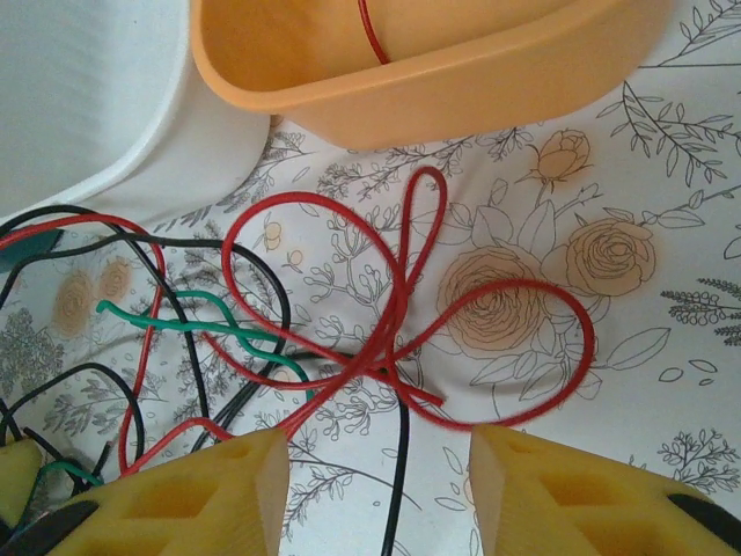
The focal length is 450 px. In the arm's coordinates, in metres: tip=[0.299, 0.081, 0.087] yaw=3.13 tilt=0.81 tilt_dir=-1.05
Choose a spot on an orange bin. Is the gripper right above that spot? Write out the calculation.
Orange bin: at (479, 66)
Going straight down, the gripper lands at: (479, 422)
Error right in the picture ~ 0.025 m
Error up in the picture ~ 0.089 m
Picture right, in the arm's axes = (cos(yaw), sin(yaw)) = (cos(3.13), sin(3.13)) = (-1.000, 0.012)
Picture up, in the arm's axes = (-sin(yaw), cos(yaw)) = (-0.012, -1.000)
Move = error right * picture right + error up * picture up = 0.025 * (-1.000, 0.012) + 0.089 * (-0.012, -1.000) = (-0.026, -0.089) m
Target = tip + move = (0.299, 0.081) + (-0.026, -0.089) = (0.273, -0.008) m
Distance to move = sqrt((-0.026)**2 + (-0.089)**2) = 0.093 m
Lined up (within 0.02 m)? 0.093 >= 0.02, so no
